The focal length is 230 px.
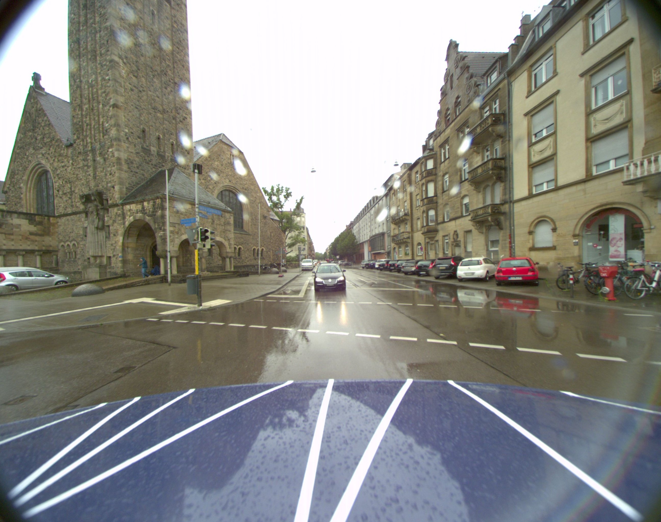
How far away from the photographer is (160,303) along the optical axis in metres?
10.7

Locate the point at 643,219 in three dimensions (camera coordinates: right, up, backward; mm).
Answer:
(14397, 2054, -10737)

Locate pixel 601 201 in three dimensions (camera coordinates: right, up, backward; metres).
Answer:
(14.31, 3.27, -12.31)

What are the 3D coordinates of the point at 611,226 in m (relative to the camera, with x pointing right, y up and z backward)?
(14.72, 1.95, -12.20)

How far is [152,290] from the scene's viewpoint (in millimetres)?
14539

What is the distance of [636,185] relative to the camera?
1028cm

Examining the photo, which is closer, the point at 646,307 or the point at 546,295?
the point at 646,307

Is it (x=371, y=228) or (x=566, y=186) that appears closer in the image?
(x=566, y=186)

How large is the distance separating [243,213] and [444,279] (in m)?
30.3

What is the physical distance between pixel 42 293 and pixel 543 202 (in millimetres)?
33829

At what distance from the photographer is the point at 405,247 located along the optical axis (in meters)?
39.8

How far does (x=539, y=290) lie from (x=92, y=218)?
32319 mm

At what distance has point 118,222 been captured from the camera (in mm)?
19555

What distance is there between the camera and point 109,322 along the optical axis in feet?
25.4

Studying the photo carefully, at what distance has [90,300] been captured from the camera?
11.7 m

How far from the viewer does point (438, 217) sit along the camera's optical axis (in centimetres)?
2906

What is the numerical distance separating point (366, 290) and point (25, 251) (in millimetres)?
31169

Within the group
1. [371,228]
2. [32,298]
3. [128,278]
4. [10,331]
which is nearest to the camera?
[10,331]

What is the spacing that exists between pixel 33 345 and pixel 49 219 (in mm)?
27262

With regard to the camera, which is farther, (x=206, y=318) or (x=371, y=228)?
(x=371, y=228)

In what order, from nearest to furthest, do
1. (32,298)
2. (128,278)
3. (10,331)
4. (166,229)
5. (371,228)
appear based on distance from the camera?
(10,331) < (32,298) < (166,229) < (128,278) < (371,228)

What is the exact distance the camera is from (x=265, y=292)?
43.5 feet

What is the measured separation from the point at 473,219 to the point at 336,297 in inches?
668
